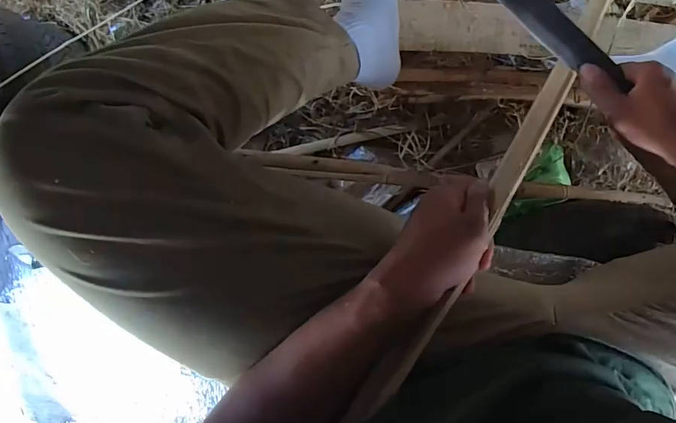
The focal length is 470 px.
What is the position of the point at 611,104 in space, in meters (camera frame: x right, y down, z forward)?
(0.264, -0.104, 0.388)

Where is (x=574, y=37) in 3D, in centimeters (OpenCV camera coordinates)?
(23.0, -17.5, 39.5)

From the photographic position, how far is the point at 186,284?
338mm

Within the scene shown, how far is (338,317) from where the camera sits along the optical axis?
331 millimetres

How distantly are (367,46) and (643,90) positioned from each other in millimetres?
345

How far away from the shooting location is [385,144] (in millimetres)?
996

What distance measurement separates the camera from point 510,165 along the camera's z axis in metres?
0.390

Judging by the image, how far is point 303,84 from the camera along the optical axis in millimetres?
515

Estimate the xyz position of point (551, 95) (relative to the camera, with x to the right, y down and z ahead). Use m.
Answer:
(0.207, -0.114, 0.411)

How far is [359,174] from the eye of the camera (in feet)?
2.671

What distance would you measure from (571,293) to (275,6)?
459 millimetres

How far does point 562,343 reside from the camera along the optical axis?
356 millimetres

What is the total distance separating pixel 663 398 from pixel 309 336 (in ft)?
1.143

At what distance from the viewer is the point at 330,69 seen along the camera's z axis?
0.543 metres

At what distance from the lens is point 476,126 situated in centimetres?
98.1
